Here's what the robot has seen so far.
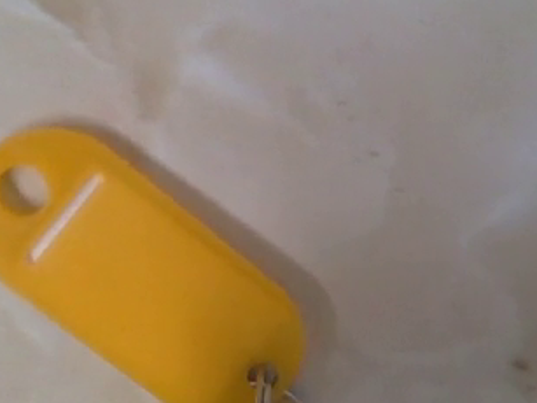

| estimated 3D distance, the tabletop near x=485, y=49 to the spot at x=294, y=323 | 4 cm |
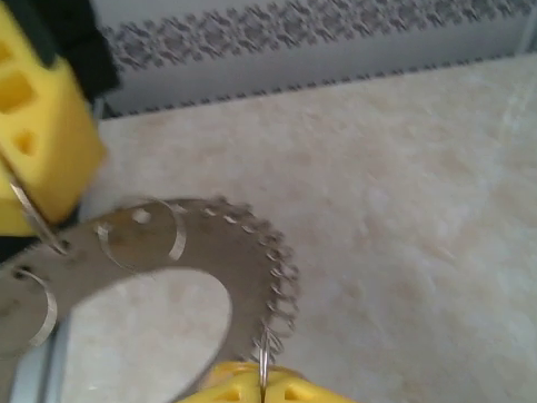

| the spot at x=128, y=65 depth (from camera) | 66 cm |
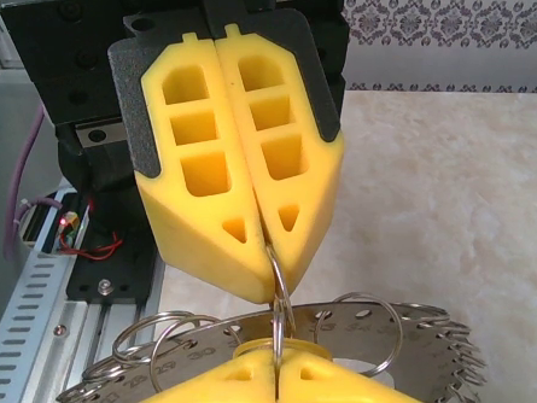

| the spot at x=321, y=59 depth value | 17 cm |
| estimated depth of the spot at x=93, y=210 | 44 cm |
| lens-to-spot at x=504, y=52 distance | 71 cm |
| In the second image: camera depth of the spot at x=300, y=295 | 40 cm |
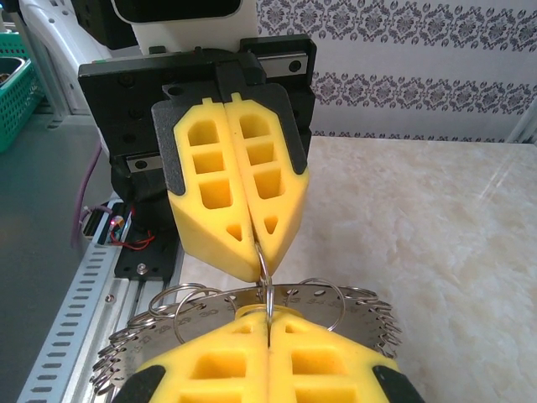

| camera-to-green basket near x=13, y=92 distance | 56 cm |
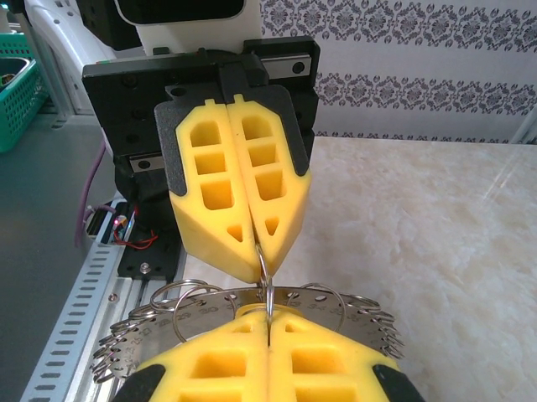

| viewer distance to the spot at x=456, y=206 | 55 cm |
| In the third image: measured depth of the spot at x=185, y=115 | 11 cm |
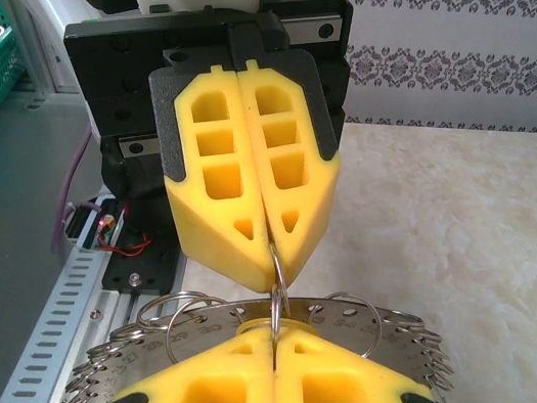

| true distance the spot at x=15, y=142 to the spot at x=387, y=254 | 54 cm |
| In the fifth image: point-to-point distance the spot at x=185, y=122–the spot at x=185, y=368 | 9 cm |
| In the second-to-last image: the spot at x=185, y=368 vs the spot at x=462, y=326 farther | The spot at x=462, y=326 |
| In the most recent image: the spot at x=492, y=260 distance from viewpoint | 47 cm |
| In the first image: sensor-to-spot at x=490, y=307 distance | 10 cm |
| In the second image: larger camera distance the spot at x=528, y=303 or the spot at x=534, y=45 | The spot at x=534, y=45 |
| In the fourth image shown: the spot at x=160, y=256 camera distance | 43 cm |
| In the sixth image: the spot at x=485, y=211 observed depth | 53 cm |
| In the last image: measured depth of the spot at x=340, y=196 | 54 cm |
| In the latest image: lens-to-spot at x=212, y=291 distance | 42 cm |
